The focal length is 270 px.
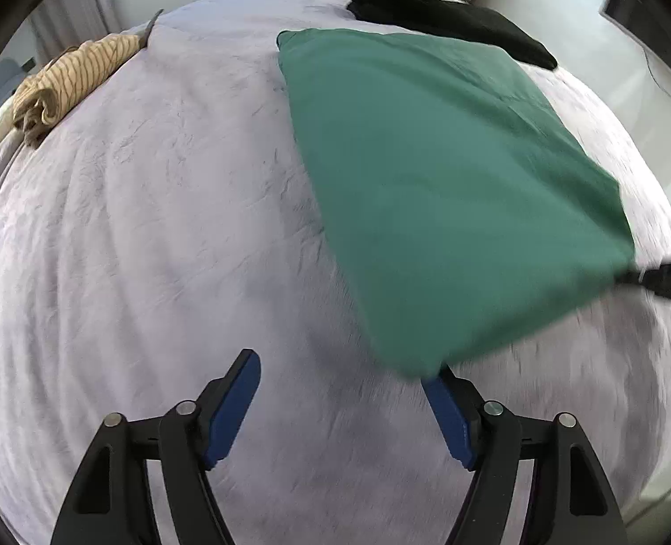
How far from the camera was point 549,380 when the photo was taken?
129 millimetres

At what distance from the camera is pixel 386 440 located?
0.12 metres

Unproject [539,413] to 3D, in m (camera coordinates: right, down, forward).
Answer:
(0.129, 0.088, 0.121)

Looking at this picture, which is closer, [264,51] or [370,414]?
[370,414]

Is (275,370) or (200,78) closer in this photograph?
(275,370)

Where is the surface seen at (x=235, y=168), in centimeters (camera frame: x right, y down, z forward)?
(-7.7, -8.1, 19.3)

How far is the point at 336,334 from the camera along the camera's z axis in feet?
0.49

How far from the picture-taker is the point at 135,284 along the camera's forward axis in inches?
6.18

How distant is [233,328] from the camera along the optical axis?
150 millimetres

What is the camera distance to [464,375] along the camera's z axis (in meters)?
0.14

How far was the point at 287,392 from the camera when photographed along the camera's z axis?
136mm

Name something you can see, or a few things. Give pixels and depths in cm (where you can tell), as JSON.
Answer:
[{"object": "black garment", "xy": [446, 17]}, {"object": "pale lilac plush bedspread", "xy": [158, 226], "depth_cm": 17.4}, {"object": "large green cotton garment", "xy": [433, 191]}]

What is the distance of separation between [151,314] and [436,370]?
171 millimetres

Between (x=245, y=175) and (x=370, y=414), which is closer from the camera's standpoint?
(x=370, y=414)

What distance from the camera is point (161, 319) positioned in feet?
0.50

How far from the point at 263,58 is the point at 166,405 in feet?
1.26

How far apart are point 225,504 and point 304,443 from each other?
67mm

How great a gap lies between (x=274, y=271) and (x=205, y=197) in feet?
0.27
